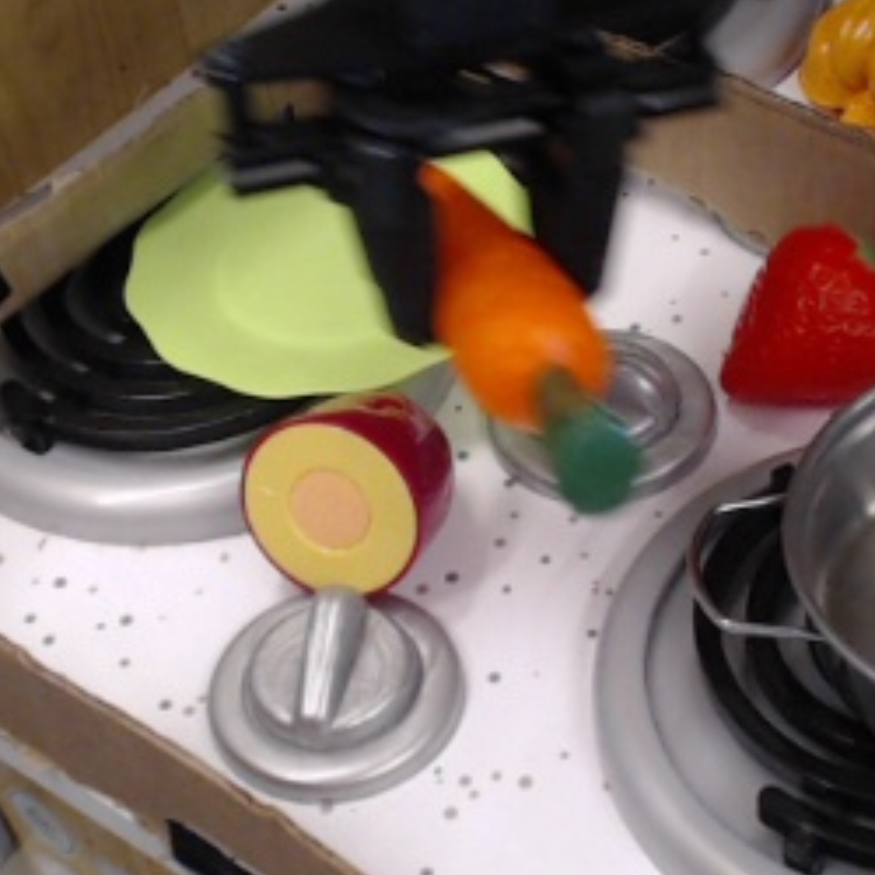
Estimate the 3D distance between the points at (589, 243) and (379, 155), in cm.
5.0
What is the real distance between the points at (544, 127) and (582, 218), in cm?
2.1
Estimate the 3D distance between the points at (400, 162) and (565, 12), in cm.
4.2
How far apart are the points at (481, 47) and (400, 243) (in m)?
0.044
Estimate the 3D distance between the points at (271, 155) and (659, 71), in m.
0.078
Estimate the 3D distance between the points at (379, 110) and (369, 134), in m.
0.007
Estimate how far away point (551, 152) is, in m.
0.419
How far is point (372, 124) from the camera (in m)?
0.398
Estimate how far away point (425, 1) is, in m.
0.385
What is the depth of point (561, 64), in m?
0.414
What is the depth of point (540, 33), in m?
0.396
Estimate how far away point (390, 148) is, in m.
0.398
